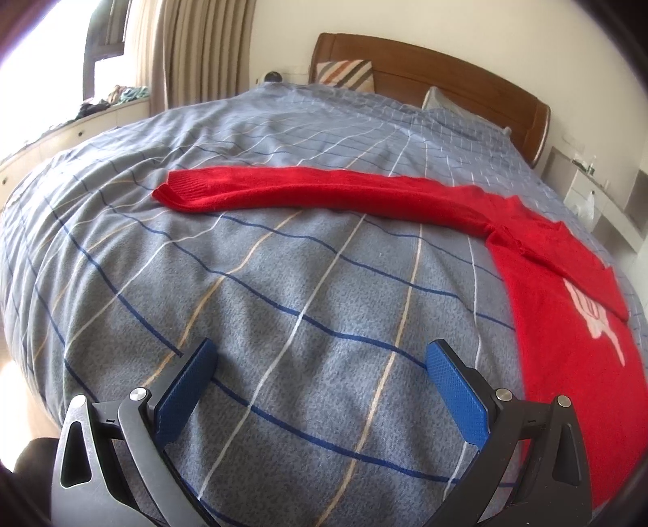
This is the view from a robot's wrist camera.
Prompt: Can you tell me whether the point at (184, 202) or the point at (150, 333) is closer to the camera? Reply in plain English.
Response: The point at (150, 333) is closer.

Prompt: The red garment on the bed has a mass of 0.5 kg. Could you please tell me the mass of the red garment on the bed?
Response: The red garment has a mass of 0.5 kg.

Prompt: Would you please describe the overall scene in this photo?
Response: The photo shows a bedroom with a large bed in the middle, and a red garment spread out on its lined, grey-blue cover. A curved wooden headboard stands against a pale wall, with a bright window and beige curtains at the upper left. Two dark gripper fingers with blue pads reach in from the bottom.

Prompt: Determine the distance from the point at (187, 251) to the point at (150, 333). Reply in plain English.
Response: It comes to 6 cm.

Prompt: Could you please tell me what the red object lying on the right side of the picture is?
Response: It is a red knitted garment, which looks like a sweater, with one long sleeve stretched out to the left.

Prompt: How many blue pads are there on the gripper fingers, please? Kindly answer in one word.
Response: Two

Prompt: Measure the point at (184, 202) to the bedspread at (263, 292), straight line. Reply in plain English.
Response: ~13 cm

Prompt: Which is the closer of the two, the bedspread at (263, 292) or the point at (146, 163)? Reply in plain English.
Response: The bedspread at (263, 292) is in front.

